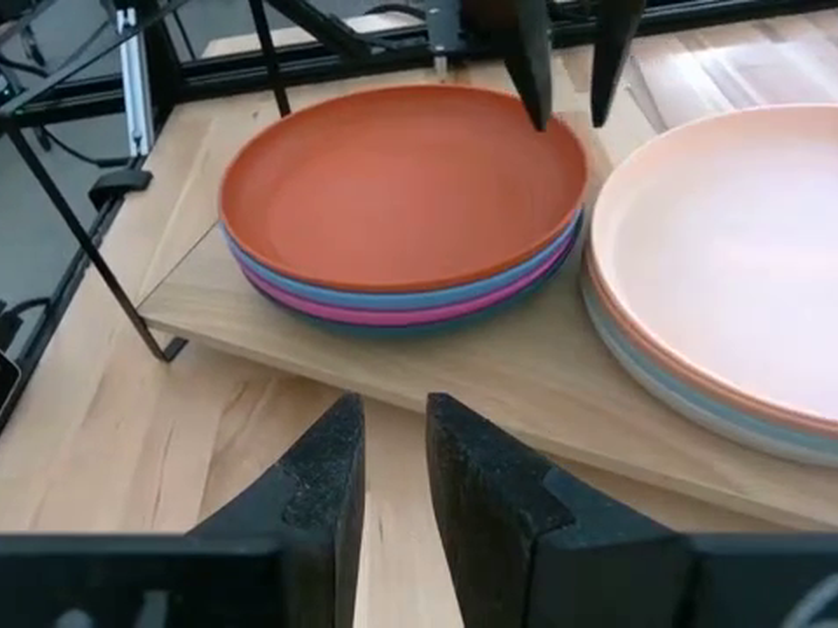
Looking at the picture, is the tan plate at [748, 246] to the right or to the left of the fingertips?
Right.
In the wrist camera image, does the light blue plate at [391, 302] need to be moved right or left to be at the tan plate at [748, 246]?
Right.
